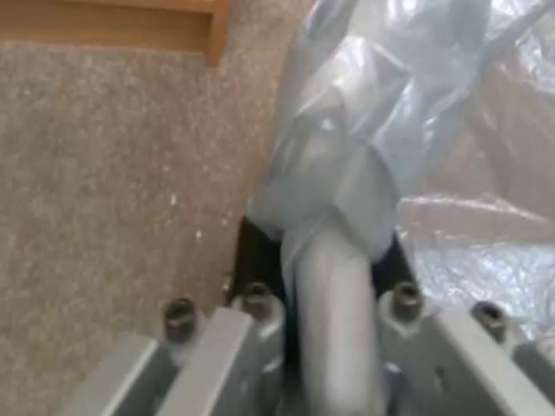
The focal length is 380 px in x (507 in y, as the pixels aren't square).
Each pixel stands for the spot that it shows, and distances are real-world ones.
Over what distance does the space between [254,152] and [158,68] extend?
12.2 centimetres

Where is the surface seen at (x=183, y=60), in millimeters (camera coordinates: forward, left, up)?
(403, 101, 119)

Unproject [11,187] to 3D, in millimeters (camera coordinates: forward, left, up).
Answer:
(321, 229, 13)

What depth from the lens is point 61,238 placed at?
320 mm

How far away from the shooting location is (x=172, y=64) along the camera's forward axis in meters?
0.40

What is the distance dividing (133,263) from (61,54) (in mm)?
180

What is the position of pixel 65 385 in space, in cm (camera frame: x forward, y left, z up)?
(28.7, 16.2, -10.2)

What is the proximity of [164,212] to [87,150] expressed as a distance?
0.08m

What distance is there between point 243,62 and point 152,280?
201 mm

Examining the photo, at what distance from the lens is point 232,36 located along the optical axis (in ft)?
1.38

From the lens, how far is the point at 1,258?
0.30m

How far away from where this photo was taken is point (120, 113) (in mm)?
370

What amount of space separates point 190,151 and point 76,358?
0.17m

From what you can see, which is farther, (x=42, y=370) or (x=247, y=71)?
(x=247, y=71)

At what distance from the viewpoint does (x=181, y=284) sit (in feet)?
1.09

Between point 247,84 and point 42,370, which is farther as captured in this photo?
point 247,84

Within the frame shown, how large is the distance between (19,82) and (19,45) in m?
0.03

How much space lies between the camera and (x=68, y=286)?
0.31 meters

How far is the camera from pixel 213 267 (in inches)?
13.53

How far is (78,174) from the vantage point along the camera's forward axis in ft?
1.12
